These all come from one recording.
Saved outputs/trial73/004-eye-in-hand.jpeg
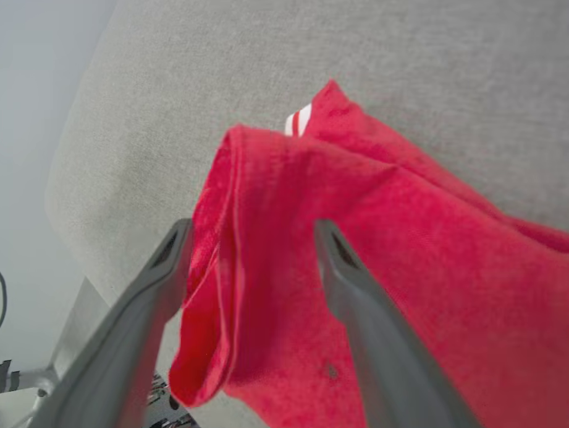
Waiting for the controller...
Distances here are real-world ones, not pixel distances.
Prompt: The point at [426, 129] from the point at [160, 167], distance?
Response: 8 inches

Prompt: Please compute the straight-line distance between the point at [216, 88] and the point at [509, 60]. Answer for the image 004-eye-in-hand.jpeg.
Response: 8 inches

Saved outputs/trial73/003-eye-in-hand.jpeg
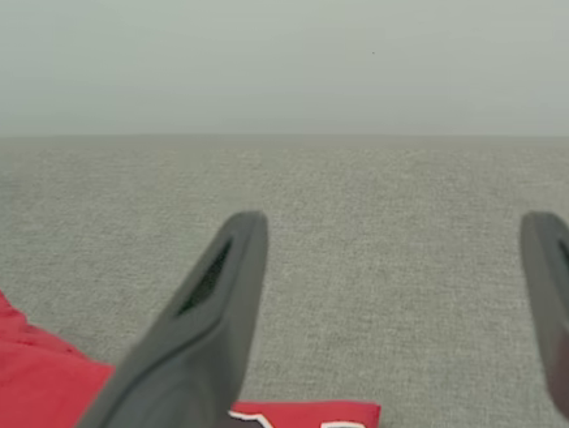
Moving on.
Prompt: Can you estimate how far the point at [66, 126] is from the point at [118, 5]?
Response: 7 inches

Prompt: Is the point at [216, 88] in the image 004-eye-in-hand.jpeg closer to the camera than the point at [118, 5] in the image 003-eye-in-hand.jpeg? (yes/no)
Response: yes

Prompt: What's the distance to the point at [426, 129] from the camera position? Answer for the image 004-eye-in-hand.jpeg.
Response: 6 inches

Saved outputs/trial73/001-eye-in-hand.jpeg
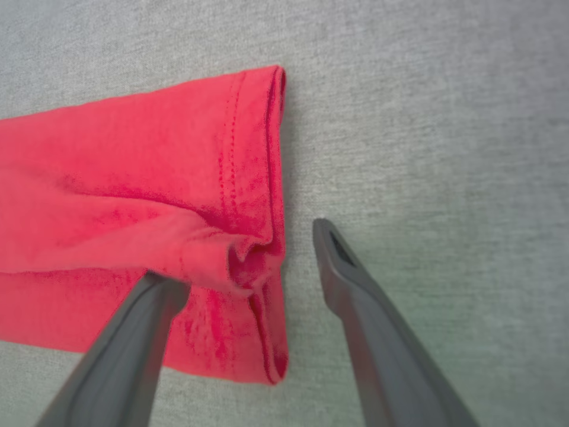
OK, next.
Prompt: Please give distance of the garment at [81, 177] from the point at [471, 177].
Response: 7 inches

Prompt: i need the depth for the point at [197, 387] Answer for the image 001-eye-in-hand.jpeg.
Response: 5 inches

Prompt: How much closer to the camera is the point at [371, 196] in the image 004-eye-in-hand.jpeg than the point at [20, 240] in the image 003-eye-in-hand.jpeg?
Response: 12 inches

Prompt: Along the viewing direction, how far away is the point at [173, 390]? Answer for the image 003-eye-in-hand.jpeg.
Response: 3 inches

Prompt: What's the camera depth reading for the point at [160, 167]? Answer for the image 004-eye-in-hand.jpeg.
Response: 10 inches

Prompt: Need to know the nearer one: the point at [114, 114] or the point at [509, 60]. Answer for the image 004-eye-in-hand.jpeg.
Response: the point at [509, 60]

